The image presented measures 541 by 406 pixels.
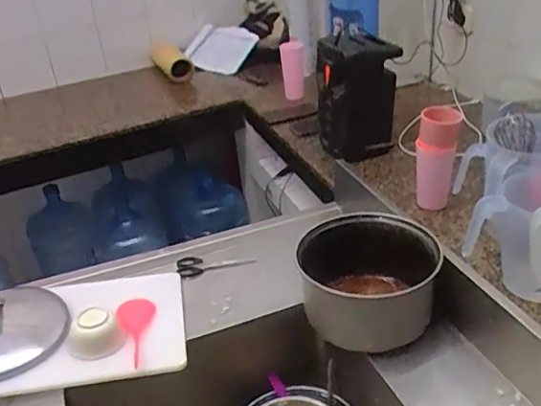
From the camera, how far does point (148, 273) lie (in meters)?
1.113

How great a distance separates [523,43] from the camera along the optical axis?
1.535 m

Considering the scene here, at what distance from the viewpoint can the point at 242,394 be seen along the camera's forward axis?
3.409 feet

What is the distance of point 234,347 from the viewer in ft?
3.256

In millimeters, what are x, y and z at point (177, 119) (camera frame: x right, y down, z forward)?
(-324, -292, 1918)

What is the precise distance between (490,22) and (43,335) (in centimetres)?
140.7

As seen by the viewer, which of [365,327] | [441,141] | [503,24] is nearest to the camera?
[365,327]

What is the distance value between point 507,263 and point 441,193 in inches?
9.76

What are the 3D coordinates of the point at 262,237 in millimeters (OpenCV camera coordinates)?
(-16, 74, 1172)

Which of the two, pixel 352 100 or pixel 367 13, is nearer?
pixel 352 100

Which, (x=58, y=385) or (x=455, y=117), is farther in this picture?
(x=455, y=117)

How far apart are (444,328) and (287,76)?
4.094ft

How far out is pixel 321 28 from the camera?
76.60 inches

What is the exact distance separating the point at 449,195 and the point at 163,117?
3.510ft

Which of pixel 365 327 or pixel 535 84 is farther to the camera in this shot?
pixel 535 84

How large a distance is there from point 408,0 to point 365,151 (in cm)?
54.9

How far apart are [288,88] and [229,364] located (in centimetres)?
118.6

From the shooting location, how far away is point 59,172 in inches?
71.07

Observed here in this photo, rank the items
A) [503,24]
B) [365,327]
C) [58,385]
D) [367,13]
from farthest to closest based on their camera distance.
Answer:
[367,13], [503,24], [365,327], [58,385]

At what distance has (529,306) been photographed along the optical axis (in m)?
0.926

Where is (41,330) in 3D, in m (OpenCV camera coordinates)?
(-0.401, 0.224, 0.964)

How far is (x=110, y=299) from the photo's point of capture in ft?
3.497

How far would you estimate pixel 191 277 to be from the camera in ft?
3.599
